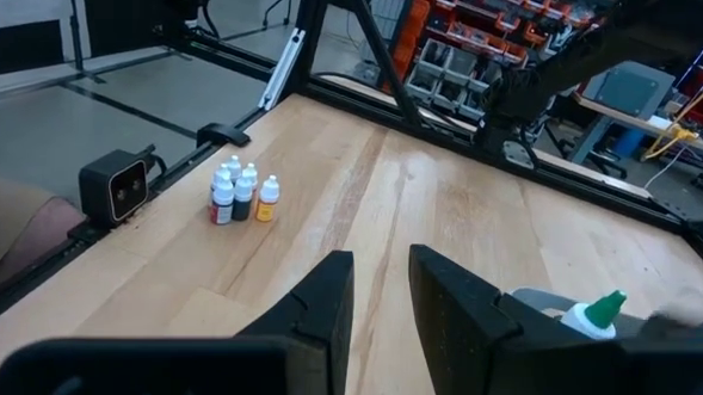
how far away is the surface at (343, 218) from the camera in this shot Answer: 427 millimeters
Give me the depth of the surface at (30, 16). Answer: 1840 millimeters
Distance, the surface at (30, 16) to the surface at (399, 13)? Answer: 1963 millimeters
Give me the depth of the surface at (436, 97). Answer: 2183 millimeters
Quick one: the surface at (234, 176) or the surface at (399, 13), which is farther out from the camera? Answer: The surface at (399, 13)
